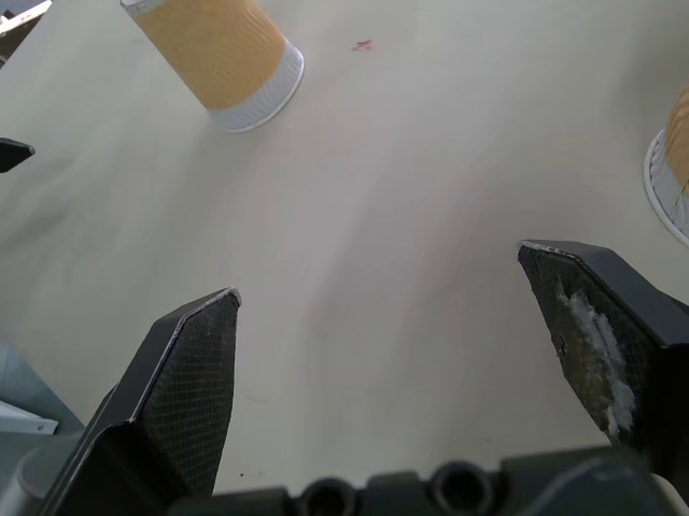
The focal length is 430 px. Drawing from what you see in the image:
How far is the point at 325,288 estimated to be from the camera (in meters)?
0.181

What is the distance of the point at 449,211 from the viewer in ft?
0.577

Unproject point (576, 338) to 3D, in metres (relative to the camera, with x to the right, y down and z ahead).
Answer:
(0.044, 0.015, 0.078)

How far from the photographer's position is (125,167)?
11.23 inches

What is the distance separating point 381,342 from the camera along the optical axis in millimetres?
161

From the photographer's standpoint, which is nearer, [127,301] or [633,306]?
[633,306]

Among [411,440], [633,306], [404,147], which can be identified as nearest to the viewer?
[633,306]

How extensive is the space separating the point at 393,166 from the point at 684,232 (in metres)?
0.113

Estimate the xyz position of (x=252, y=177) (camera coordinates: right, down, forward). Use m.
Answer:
(-0.047, -0.044, 0.230)

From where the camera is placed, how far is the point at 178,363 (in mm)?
70

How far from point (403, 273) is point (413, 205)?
32 millimetres

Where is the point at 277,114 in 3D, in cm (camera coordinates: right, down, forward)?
(-3.7, -8.5, 25.1)

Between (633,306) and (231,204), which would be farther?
(231,204)

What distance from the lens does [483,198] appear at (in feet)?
0.567

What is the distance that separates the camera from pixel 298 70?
0.256 metres

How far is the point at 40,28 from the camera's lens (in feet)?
1.654

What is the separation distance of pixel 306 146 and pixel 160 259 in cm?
9.9

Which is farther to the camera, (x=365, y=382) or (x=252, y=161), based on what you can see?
(x=252, y=161)

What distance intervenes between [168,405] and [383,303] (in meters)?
0.112

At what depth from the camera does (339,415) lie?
0.154 metres

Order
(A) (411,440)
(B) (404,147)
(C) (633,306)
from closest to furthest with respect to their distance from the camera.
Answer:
(C) (633,306), (A) (411,440), (B) (404,147)

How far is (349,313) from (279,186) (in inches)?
3.31

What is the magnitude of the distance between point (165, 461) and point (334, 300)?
118 mm
